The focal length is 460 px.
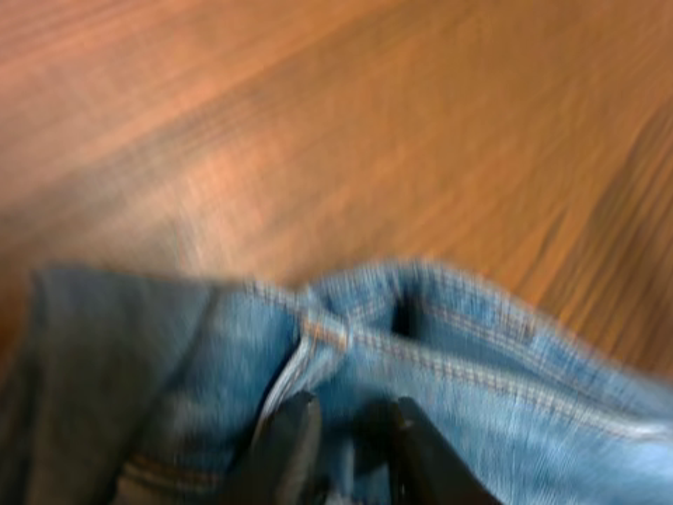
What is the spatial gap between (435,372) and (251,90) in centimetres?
9.6

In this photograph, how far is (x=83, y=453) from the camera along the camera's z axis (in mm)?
99

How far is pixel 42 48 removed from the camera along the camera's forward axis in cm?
10.4

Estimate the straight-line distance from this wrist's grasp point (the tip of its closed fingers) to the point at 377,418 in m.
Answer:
0.032

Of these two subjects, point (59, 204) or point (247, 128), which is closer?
point (59, 204)

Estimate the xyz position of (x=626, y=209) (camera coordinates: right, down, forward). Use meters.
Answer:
(0.125, -0.019, 0.191)

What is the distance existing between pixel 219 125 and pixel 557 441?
14.7 cm

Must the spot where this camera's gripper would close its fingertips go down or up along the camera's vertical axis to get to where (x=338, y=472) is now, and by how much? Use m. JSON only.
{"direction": "down", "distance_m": 0.023}

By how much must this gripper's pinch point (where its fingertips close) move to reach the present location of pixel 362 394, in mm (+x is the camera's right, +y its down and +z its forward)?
(4, 5, 29)

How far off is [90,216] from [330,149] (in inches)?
2.53

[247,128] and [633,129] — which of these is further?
[633,129]

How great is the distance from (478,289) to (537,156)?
6.0 cm

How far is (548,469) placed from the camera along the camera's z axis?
0.150m

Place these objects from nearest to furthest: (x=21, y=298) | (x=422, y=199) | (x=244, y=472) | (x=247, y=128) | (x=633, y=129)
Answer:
(x=244, y=472) → (x=21, y=298) → (x=247, y=128) → (x=422, y=199) → (x=633, y=129)

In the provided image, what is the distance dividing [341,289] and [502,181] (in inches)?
2.97

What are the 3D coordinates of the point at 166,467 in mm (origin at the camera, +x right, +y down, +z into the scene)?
(-39, 49, 105)

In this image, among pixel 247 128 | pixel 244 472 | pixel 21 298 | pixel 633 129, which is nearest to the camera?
pixel 244 472

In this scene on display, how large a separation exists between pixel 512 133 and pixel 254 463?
0.480ft

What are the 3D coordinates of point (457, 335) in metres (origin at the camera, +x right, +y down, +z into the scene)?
(0.039, 0.026, 0.143)

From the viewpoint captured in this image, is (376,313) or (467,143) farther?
(467,143)

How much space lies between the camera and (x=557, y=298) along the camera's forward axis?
16.7cm

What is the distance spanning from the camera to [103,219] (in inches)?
4.15

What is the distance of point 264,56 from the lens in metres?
0.126

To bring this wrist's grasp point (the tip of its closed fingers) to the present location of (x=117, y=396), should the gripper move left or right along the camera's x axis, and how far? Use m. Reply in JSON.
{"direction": "left", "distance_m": 0.052}

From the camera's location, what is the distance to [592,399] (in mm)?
165

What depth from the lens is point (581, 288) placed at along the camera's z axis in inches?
6.83

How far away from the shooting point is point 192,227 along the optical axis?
114 mm
